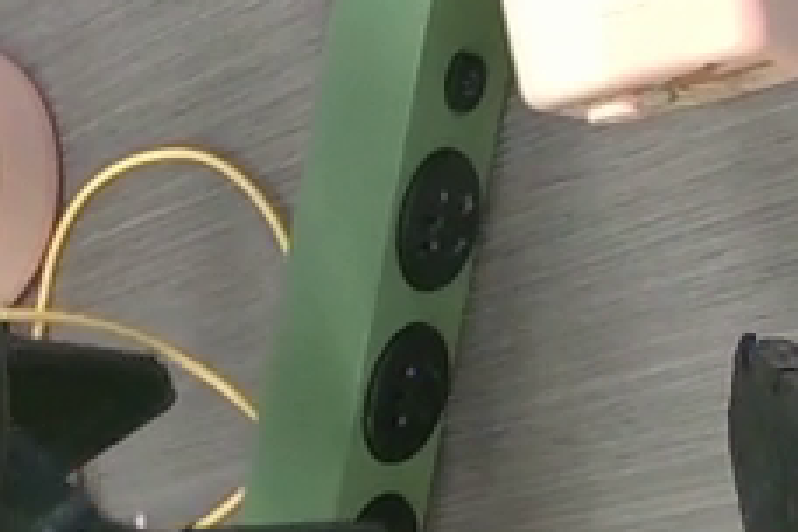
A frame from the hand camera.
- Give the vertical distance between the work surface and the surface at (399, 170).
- 4.5 cm.
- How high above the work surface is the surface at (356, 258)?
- 4.8 cm.
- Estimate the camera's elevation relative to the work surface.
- 33.1 cm.
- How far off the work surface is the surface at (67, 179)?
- 0.0 cm.
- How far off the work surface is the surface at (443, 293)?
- 1.9 cm.
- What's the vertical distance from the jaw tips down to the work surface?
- 20.4 cm.
